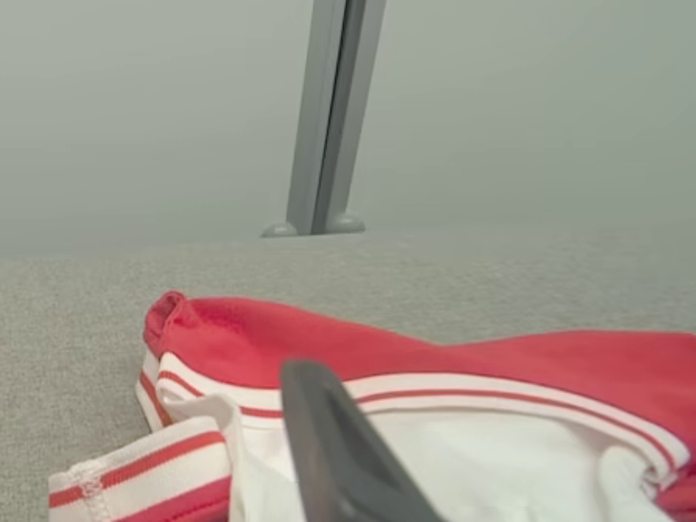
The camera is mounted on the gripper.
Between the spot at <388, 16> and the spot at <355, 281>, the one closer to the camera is the spot at <355, 281>.
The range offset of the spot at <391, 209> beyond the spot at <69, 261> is 44.6 cm.
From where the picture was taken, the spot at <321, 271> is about 39.8 cm away.
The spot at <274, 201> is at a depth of 75.9 cm.
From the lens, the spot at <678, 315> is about 41.1 cm away.
